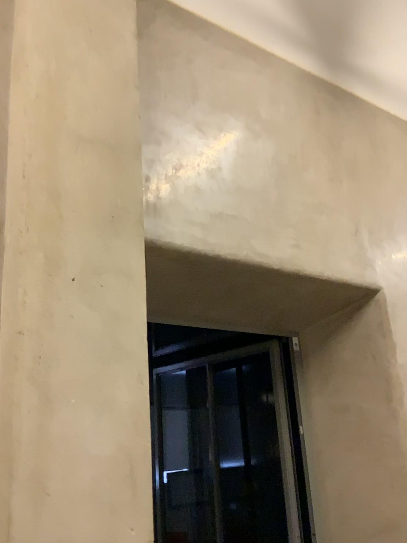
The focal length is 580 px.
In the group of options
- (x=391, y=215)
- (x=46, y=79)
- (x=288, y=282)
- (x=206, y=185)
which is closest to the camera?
(x=46, y=79)

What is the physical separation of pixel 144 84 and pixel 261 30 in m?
1.19

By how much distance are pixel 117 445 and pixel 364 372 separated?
212 cm

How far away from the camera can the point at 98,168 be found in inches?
93.8

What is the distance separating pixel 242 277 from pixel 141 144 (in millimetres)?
898

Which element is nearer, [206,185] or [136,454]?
[136,454]

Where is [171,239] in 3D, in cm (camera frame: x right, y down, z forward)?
(-16, -16, 279)

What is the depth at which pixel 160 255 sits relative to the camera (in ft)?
9.14

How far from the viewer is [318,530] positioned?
3632 mm

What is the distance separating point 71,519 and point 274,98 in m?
2.73

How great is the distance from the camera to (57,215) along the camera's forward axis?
221cm

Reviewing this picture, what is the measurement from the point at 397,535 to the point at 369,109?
292 cm

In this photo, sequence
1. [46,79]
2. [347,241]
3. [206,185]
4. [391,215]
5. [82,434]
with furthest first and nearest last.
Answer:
[391,215]
[347,241]
[206,185]
[46,79]
[82,434]

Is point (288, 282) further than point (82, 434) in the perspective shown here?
Yes

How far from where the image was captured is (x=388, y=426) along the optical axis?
354cm

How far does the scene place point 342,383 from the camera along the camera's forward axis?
3772 mm

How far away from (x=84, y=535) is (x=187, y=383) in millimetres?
2757

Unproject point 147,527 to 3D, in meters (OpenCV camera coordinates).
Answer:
(-0.20, 0.93, 2.08)

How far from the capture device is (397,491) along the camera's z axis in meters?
3.43

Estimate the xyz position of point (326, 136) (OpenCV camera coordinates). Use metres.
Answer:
(0.82, -0.91, 3.89)

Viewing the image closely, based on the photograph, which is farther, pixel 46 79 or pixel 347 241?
pixel 347 241

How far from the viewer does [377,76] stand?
4.57 meters

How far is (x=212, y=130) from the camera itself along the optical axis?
3202 mm
